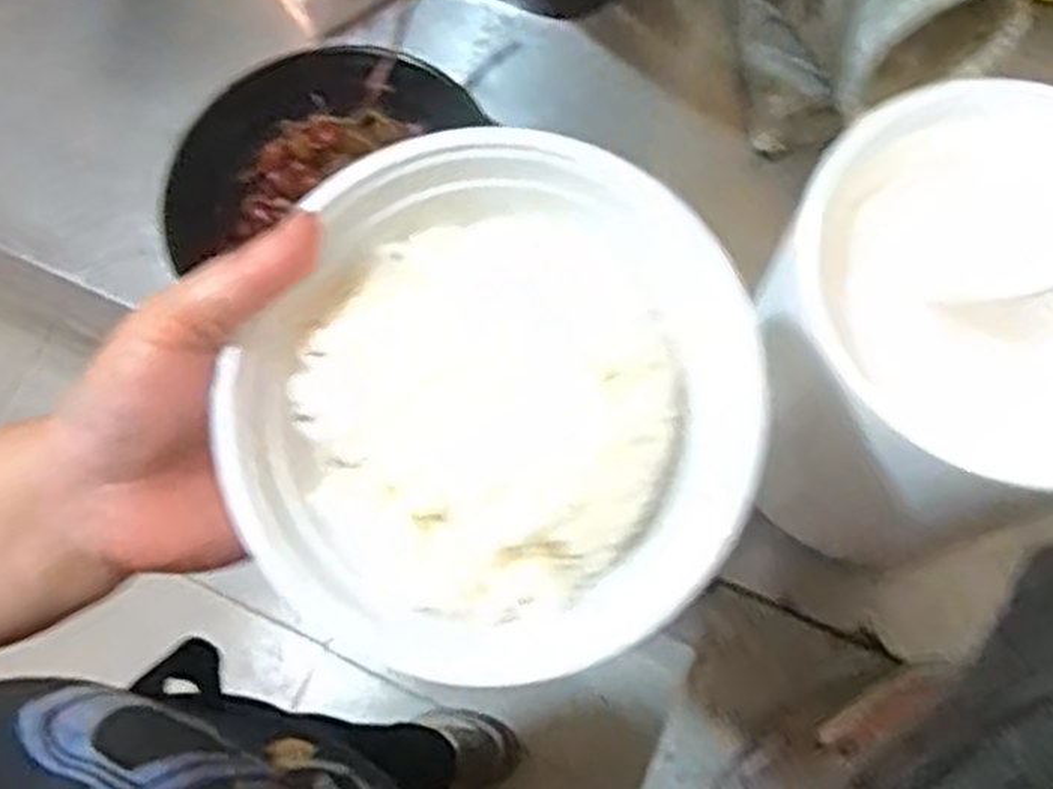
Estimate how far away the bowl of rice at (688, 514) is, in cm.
32.1
